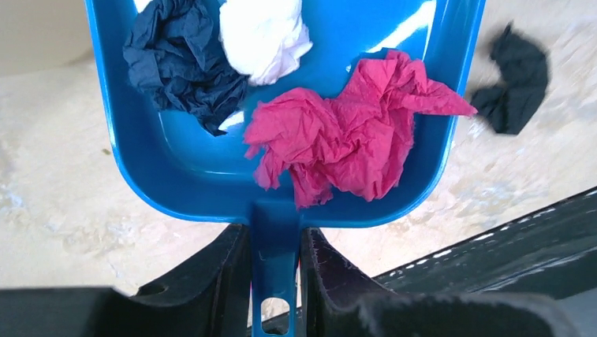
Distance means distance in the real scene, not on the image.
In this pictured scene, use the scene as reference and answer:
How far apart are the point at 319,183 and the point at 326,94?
0.034 m

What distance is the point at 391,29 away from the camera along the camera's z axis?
4.49 inches

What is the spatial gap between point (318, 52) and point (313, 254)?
70 millimetres

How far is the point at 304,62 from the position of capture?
12.1 centimetres

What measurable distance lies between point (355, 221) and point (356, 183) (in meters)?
0.016

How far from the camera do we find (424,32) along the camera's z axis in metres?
0.114

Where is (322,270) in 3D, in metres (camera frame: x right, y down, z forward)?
(0.006, 0.025, 0.084)

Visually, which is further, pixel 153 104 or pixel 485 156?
pixel 485 156

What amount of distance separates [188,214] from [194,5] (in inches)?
2.81

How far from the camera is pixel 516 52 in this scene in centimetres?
29.4

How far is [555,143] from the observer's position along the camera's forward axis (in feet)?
1.075

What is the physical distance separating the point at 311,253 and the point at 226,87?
0.059 metres

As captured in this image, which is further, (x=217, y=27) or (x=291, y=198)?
(x=291, y=198)

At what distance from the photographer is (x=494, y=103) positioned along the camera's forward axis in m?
0.305

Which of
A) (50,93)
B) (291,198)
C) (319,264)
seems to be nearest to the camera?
(319,264)

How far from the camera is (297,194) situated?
0.124m

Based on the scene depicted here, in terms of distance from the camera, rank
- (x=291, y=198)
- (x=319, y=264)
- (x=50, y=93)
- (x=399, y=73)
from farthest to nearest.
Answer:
(x=50, y=93) > (x=291, y=198) > (x=399, y=73) > (x=319, y=264)

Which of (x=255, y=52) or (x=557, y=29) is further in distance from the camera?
(x=557, y=29)

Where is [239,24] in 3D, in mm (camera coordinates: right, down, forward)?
(-18, -43, 101)

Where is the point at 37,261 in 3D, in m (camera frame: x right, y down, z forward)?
(-0.296, 0.106, 0.377)

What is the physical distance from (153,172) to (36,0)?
14.8 cm

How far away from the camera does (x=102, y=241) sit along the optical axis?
0.368 meters

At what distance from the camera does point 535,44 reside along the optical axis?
29.6 centimetres
